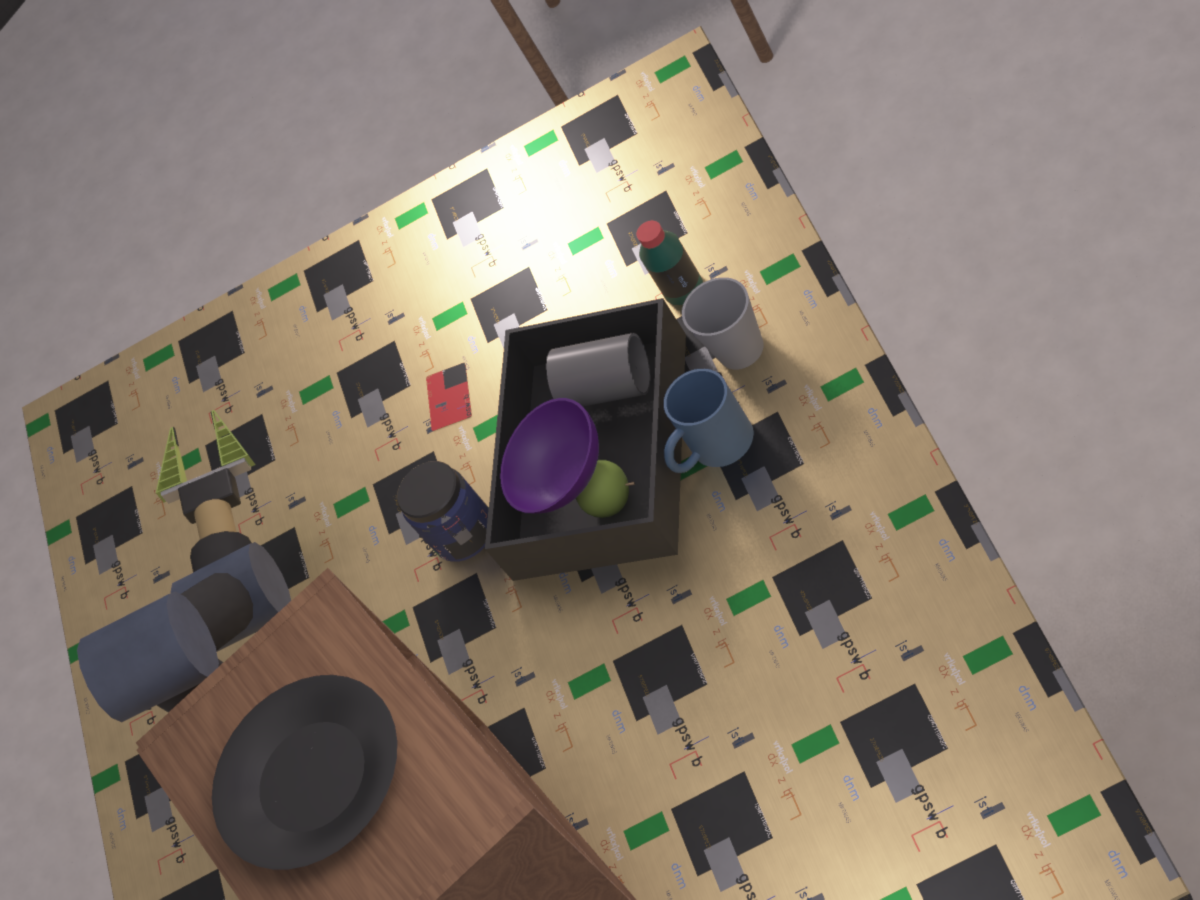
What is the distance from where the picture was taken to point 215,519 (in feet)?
8.091

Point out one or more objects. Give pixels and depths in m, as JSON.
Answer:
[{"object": "cup", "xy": [724, 322], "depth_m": 2.462}]

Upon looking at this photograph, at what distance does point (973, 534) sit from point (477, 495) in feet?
1.887

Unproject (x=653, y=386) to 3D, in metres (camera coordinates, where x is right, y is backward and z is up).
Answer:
(0.062, -2.480, 0.074)

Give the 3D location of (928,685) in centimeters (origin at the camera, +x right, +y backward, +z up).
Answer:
(33.1, -214.1, -23.7)

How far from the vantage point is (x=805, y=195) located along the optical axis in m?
3.757

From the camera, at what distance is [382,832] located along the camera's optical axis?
1873 millimetres

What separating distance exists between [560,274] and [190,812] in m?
0.928

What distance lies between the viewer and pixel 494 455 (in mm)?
2422

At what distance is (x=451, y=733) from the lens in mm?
1900

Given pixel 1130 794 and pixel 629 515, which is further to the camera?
pixel 629 515

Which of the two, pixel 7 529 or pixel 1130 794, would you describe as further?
pixel 7 529

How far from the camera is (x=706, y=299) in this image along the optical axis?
2433mm

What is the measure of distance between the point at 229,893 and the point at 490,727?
342 mm

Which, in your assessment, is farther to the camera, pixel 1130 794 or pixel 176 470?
pixel 176 470

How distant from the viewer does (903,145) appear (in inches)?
146.86

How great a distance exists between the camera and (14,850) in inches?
144.46

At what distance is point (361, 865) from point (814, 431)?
0.771 meters
